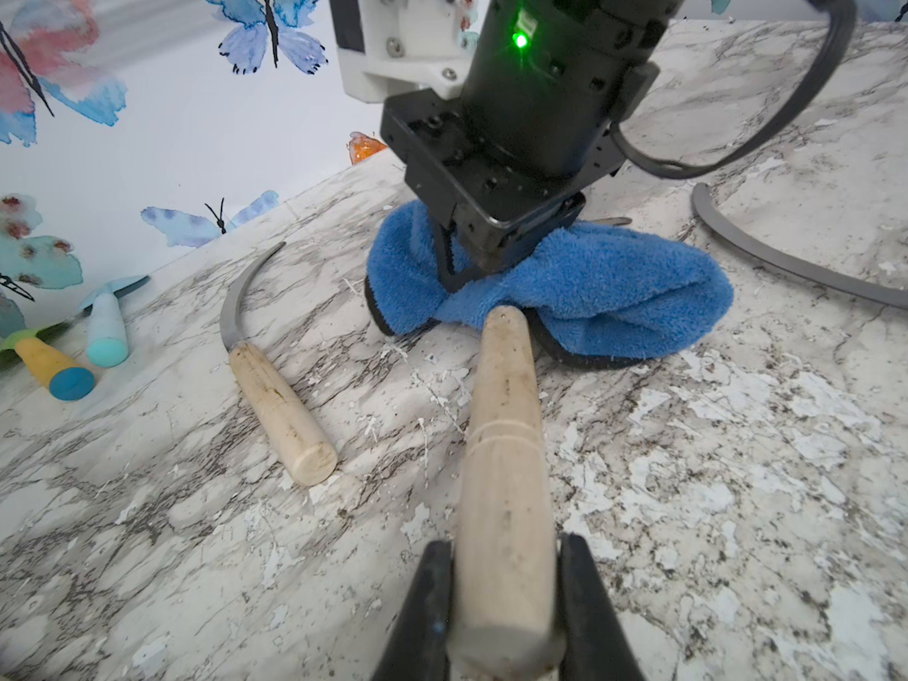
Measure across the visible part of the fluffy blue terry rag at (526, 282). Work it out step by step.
Actual span ≈ 18.4 cm
Edge pixels: (367, 262), (728, 308)
Span in the image = √((728 − 367)² + (308 − 262)²) = 364 px
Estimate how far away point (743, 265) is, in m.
0.246
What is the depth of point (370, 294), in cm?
23.9
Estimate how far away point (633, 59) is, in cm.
12.0
